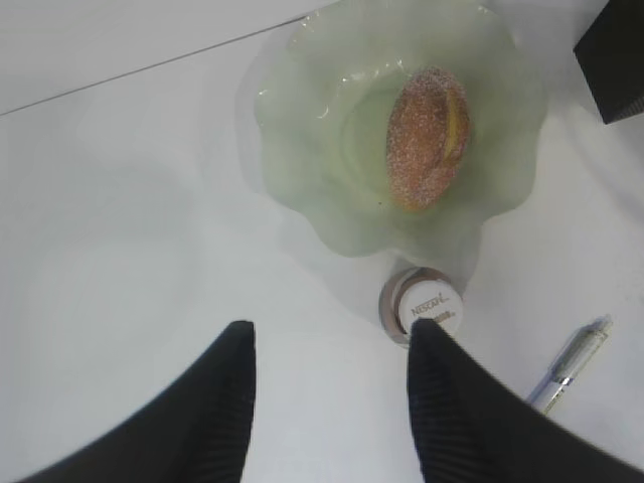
Give the two-axis move, ignoring depth, that centers the gripper on the pen. Give it in inches. Roughly is fine. Count right and down as positive.
[7, 6]
Suppose you drive the end effector forward by 5 inches. Would you still come up short of the pen?
Yes
